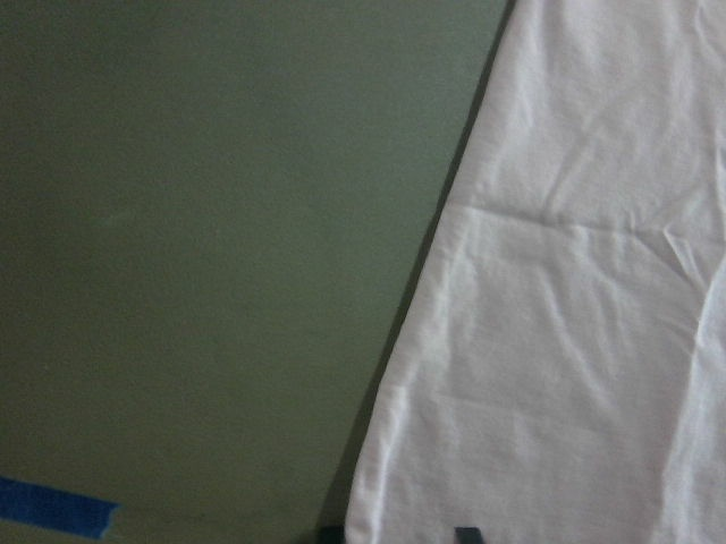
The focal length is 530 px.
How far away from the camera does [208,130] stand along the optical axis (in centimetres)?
15.1

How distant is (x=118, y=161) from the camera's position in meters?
0.14

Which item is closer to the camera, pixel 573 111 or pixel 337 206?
pixel 337 206

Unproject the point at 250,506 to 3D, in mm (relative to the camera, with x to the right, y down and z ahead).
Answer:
(-32, 65, 148)

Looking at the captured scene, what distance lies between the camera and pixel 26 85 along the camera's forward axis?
140mm

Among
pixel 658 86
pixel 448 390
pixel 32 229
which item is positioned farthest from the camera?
pixel 658 86

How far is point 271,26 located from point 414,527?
156mm

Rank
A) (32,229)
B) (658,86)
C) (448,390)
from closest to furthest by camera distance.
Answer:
(32,229) < (448,390) < (658,86)

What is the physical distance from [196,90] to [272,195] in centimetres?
3.7

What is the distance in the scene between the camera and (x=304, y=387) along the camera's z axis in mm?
154

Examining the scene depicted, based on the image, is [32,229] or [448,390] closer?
[32,229]

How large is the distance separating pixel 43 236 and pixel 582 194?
0.17 metres

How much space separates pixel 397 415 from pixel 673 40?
167mm

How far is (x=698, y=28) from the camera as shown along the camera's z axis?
0.19 metres

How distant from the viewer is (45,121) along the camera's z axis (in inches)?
5.56

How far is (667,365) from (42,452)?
0.640 ft

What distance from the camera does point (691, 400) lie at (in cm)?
18.4

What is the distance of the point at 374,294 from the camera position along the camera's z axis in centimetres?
16.0

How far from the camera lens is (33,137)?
0.14 metres

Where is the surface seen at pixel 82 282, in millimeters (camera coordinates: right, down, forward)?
(-75, 2, 141)

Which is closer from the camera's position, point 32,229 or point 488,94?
point 32,229

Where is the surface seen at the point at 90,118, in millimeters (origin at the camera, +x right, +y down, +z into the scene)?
(-75, -43, 144)

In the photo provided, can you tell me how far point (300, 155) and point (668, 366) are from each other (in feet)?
0.47
